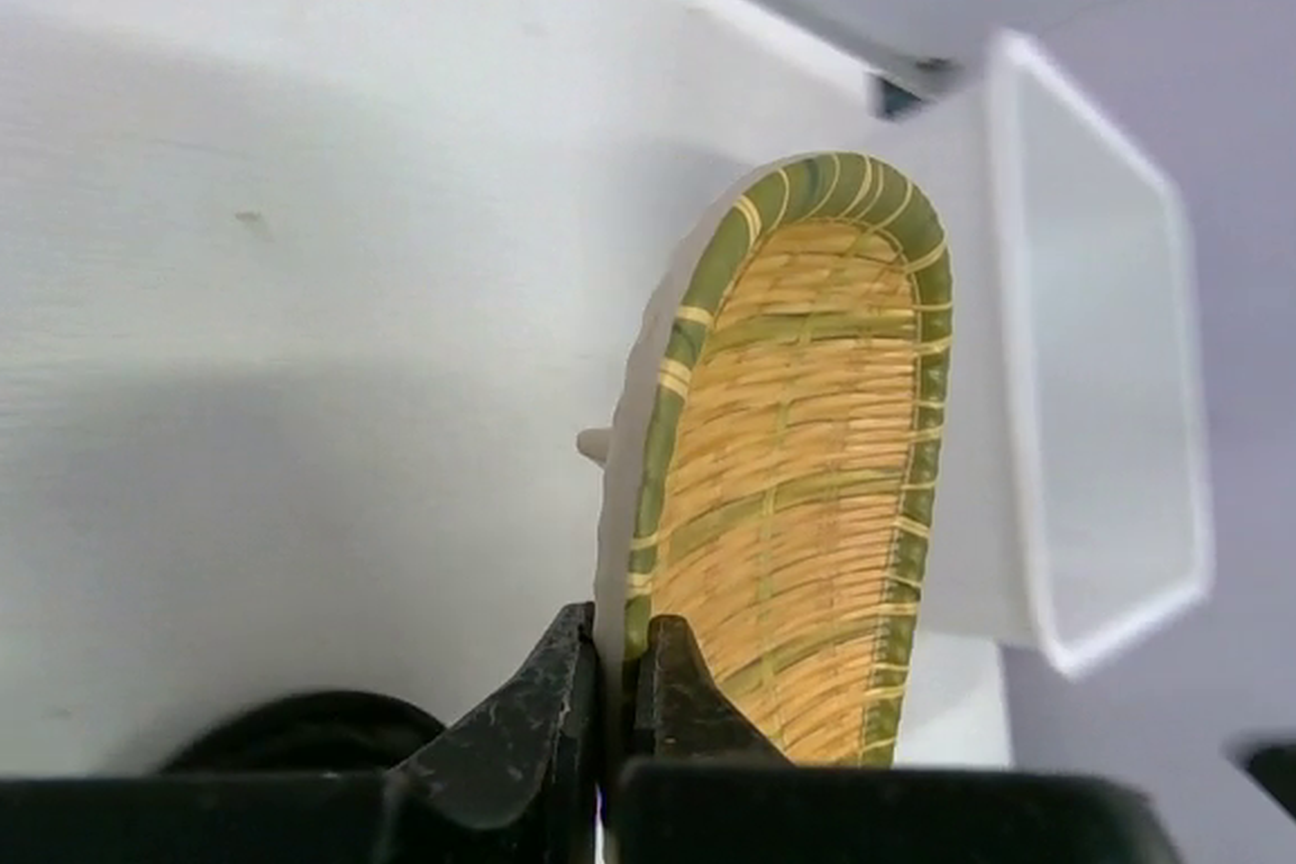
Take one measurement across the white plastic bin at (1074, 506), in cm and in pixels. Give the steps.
Physical size ≈ 27.9 cm
Edges: (1005, 34), (1086, 670)
Size in the image = sqrt((1086 - 1005)^2 + (670 - 34)^2) = 641 px
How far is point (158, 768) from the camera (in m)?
0.26
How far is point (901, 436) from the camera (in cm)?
24.5
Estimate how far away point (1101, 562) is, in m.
0.64
